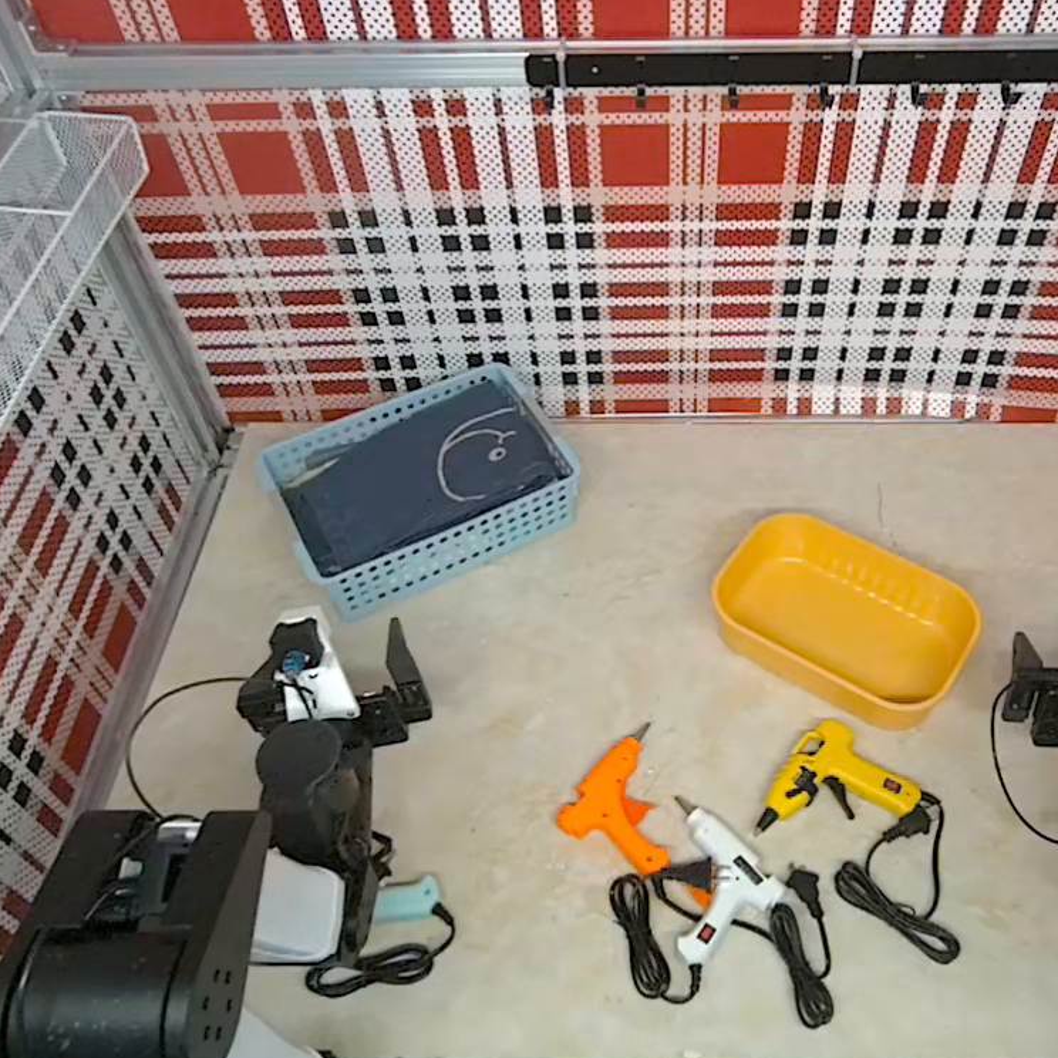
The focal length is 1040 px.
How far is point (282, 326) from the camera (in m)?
1.180
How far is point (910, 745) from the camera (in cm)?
98.0
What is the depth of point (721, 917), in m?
0.853
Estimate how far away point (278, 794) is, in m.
0.680
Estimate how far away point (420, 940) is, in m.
0.859
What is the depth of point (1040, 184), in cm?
104.6
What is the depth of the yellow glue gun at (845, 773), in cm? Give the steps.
Edges: (841, 722), (849, 824)
Real span: about 9.3 cm
Span in pixels = sqrt((849 - 841)^2 + (824 - 722)^2) = 102 px
Distance = focal length * real span / span in pixels = 1040 * 9.3 / 102 = 94.8 cm
